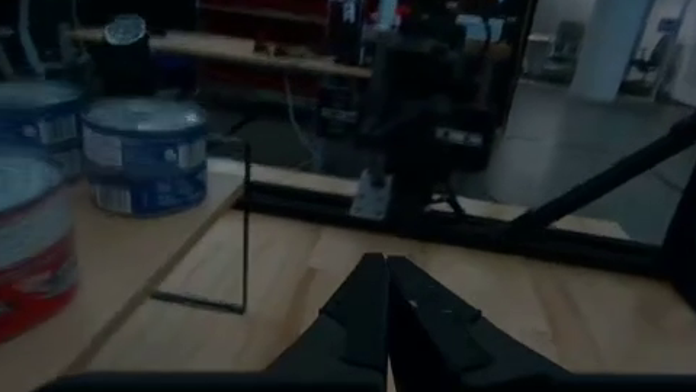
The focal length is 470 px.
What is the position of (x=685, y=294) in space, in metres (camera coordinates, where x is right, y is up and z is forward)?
(0.432, -0.126, 0.595)

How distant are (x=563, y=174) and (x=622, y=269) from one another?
10.636 feet

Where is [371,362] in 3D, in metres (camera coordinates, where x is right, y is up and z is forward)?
(0.003, -0.021, 0.060)

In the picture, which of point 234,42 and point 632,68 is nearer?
point 234,42

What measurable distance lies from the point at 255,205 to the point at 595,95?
514.9cm

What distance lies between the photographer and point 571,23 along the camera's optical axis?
15.376 ft

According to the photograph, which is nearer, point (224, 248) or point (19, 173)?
point (19, 173)

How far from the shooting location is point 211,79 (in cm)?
421.9

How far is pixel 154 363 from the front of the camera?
0.397 m

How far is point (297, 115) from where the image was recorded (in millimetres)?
4014

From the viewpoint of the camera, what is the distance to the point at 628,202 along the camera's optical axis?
132.48 inches

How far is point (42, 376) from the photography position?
19.4 cm

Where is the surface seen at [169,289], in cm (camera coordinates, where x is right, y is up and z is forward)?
(-18.8, -9.9, 49.3)

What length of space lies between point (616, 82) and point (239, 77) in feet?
12.490

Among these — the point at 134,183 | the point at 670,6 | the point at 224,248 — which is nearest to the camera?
the point at 134,183

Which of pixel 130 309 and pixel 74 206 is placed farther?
pixel 74 206

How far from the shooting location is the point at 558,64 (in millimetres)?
4845

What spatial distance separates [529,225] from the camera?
2.087 feet

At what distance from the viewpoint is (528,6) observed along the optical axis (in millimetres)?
3918

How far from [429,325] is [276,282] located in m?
0.472

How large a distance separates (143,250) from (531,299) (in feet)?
1.435

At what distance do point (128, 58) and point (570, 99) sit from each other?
15.564 feet

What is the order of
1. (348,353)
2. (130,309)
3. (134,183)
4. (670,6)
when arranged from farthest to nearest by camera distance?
(670,6), (134,183), (130,309), (348,353)
